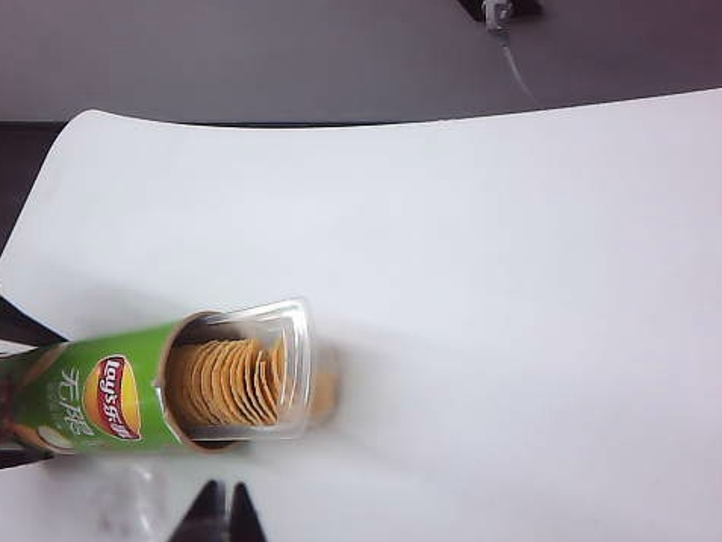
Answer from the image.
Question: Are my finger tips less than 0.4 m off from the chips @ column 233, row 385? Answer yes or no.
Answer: yes

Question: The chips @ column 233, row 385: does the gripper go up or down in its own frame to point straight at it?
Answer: down

